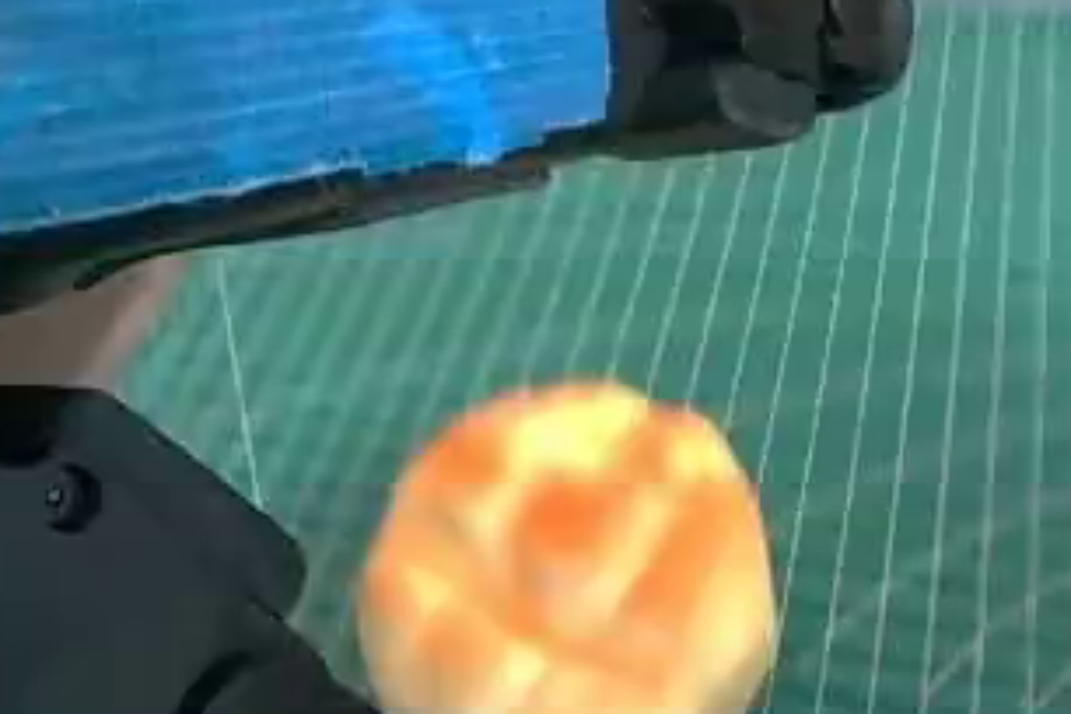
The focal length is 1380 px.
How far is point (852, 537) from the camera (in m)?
0.29
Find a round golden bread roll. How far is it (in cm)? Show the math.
Pixel: (568, 589)
Edges: (366, 643), (763, 544)
Span in pixels = √((763 − 366)² + (643 − 544)²) = 409 px
Actual span ≈ 7.2 cm
Distance = focal length × actual span / span in pixels = 1380 × 7.2 / 409 = 24.3 cm
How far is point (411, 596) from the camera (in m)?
0.24
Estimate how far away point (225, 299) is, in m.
0.35
